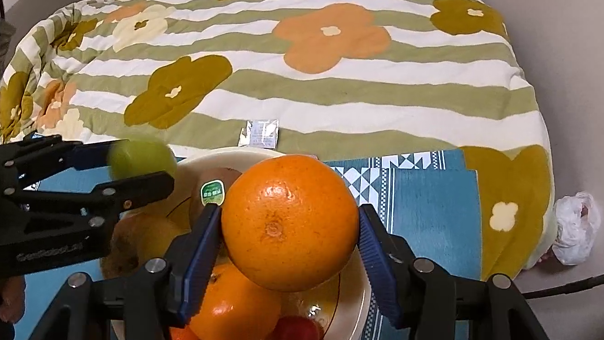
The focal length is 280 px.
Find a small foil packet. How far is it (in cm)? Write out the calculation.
Pixel: (259, 133)
Edges: (241, 131), (278, 134)
Size in the image = √((278 - 241)² + (134 - 131)²) = 37 px
Real size ≈ 6.9 cm
Distance = focal length · real size / size in the image = 280 · 6.9 / 37 = 52.2 cm
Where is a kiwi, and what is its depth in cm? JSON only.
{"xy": [227, 175], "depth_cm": 20.3}
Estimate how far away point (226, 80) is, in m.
0.609
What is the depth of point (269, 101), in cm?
56.5
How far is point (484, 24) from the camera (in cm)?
55.0
